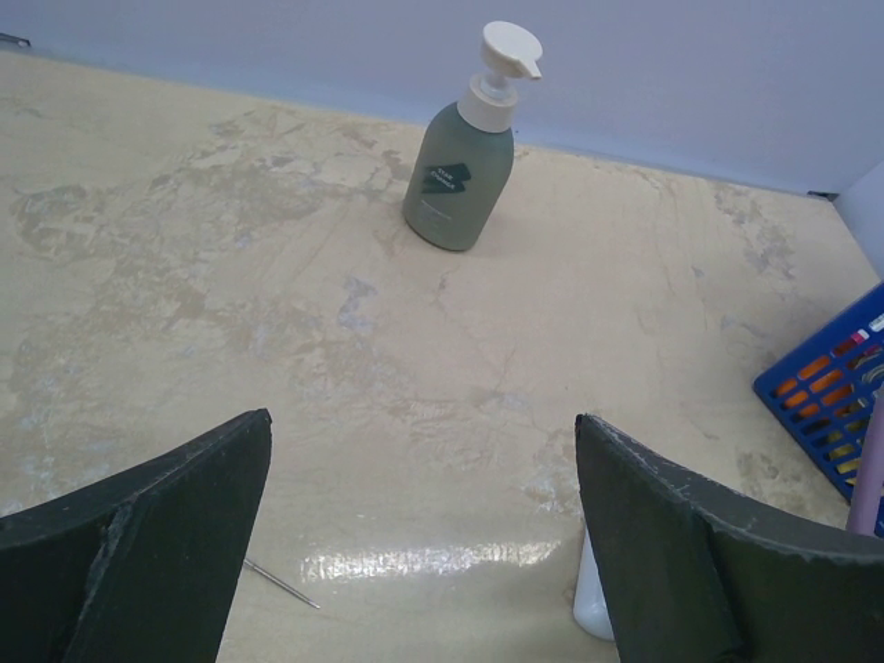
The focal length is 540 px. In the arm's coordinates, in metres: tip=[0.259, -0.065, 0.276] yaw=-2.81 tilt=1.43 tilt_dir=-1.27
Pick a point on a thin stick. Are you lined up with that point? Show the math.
Thin stick: pixel (281, 584)
Where the gripper would land if it went straight down: (330, 581)
Gap right in the image ≈ -0.032 m
Gap up in the image ≈ -0.004 m
Image right, in the arm's axes = (cos(yaw), sin(yaw)) = (cos(-2.81), sin(-2.81)) = (-0.946, -0.326)
Image up, in the arm's axes = (-sin(yaw), cos(yaw)) = (0.326, -0.946)
Move = gap right · image right + gap up · image up = -0.032 · (-0.946, -0.326) + (-0.004) · (0.326, -0.946) = (0.029, 0.014) m
New position = tip + move = (0.259, -0.065) + (0.029, 0.014) = (0.288, -0.051) m
Distance to move = √(0.029² + 0.014²) = 0.032 m
Lined up (within 0.02 m)? 0.032 ≥ 0.02, so no
